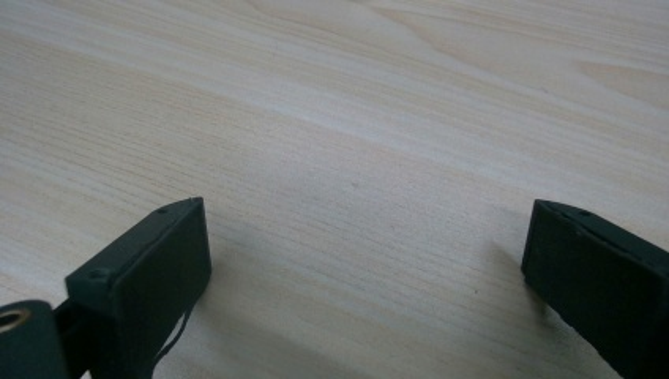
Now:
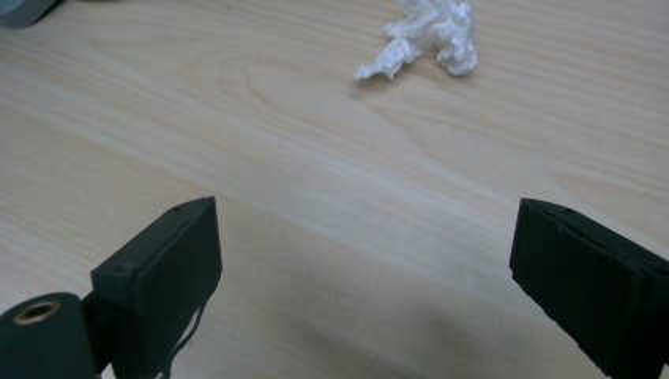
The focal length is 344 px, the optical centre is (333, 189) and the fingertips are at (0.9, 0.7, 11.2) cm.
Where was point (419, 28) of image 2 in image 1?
out of view
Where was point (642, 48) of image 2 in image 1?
out of view
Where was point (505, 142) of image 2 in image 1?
[521, 36]
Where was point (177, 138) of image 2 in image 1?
[164, 44]
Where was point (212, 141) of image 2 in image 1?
[202, 46]
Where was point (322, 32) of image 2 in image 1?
out of view
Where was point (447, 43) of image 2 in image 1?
out of view
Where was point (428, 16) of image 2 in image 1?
out of view
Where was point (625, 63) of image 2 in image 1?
out of view
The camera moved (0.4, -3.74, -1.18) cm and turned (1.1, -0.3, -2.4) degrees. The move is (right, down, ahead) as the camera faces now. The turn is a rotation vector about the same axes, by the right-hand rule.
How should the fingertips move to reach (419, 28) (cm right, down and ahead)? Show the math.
Match in image 1: out of view, so can't triangulate
Estimated depth ≈ 17.0 cm
Right of the camera = (x − centre x) × depth / focal length = (419 − 333) × 17.0 / 344 = 4.2 cm
Down from the camera = (y − centre y) × depth / focal length = (28 − 189) × 17.0 / 344 = -8.0 cm
From the fingertips = (right, down, depth) − fingertips = (4.2, -8.0, 17.0) − (0.9, 0.7, 11.2) = (3.3, -8.7, 5.8) cm
If I closed now, would that point be between the fingertips? no
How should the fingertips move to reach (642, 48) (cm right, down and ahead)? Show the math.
Match in image 1: out of view, so can't triangulate
Estimated depth ≈ 19.0 cm
Right of the camera = (x − centre x) × depth / focal length = (642 − 333) × 19.0 / 344 = 17.1 cm
Down from the camera = (y − centre y) × depth / focal length = (48 − 189) × 19.0 / 344 = -7.8 cm
From the fingertips = (right, down, depth) − fingertips = (17.1, -7.8, 19.0) − (0.9, 0.7, 11.2) = (16.2, -8.5, 7.8) cm
If I closed now, would that point be between the fingertips? no
